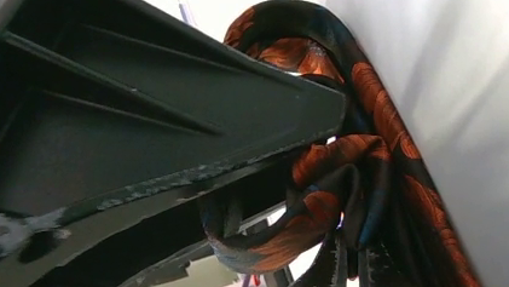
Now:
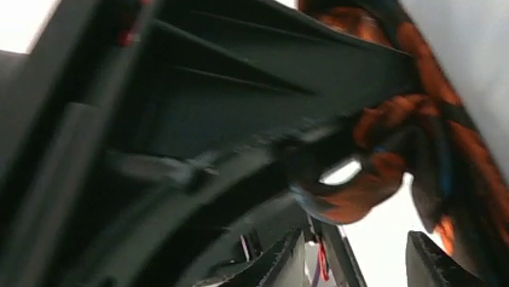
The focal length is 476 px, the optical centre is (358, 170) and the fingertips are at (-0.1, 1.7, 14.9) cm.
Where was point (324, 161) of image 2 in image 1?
[252, 201]
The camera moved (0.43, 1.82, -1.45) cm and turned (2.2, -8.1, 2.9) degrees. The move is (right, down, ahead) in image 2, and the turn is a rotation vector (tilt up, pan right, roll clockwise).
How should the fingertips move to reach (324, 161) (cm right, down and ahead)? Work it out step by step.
Match in image 1: (252, 201)
Lens distortion: small
With the camera's turn undone = (252, 201) rotated by (-2.2, 8.1, -2.9) degrees = (323, 222)
Parallax in y = 222 - 161 = 61 px
Pixels from centre = 222 - 170 = 52 px
Depth = (focal length * move down - pixels from centre * move ahead) / parallax = (476 * 1.82 - 52 * (-1.45)) / 61 = (866.32 - (-75.4)) / 61 = 941.72 / 61 = 15.4 cm
Right of the camera = (x - centre x) * depth / focal length = (324 - 358) * 15.4 / 476 = -1.1 cm
Down from the camera = (y - centre y) * depth / focal length = (161 - 170) * 15.4 / 476 = -0.3 cm
Offset = (right, down, depth) - fingertips = (-1.1, -0.3, 15.4) - (-0.1, 1.7, 14.9) = (-1.0, -2.0, 0.5) cm
Would the fingertips close on that exact spot? no
